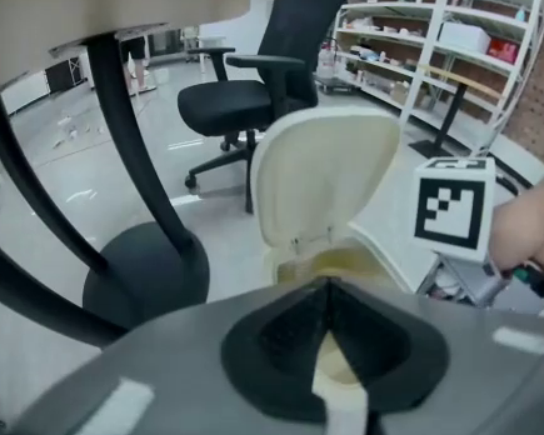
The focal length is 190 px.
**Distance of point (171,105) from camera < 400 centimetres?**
Yes

